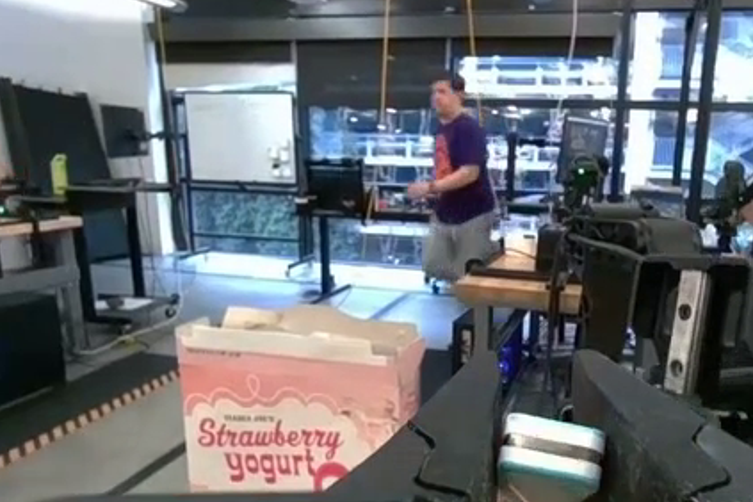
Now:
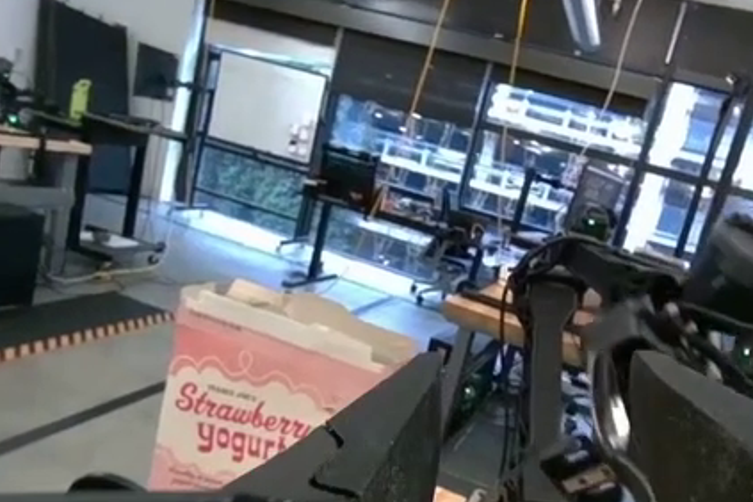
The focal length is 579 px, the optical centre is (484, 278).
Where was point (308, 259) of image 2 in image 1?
[318, 275]
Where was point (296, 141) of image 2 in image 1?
[278, 164]
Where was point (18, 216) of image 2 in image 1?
[31, 301]
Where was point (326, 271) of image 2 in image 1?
[338, 283]
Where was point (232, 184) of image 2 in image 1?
[229, 221]
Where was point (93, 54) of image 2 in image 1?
[61, 127]
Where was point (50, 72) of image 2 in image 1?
[25, 155]
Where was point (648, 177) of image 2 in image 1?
[633, 113]
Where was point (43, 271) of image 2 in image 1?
[69, 348]
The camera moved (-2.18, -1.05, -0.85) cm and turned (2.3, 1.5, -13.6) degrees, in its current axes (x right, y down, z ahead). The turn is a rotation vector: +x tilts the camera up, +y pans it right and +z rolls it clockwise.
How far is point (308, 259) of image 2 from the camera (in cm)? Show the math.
Match in image 1: (318, 275)
Lens distortion: small
Corrected for the turn = (318, 275) rotated by (-2.3, -1.5, 13.6) degrees = (304, 257)
Parallax in x = 304 - 308 = -4 px, too small to triangulate
Depth by eye: about 472.3 cm
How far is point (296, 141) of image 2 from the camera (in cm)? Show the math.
Match in image 1: (278, 164)
Lens distortion: small
Corrected for the turn = (278, 164) rotated by (-2.3, -1.5, 13.6) degrees = (293, 140)
Parallax in x = 293 - 296 = -3 px, too small to triangulate
Depth by eye: about 495.4 cm
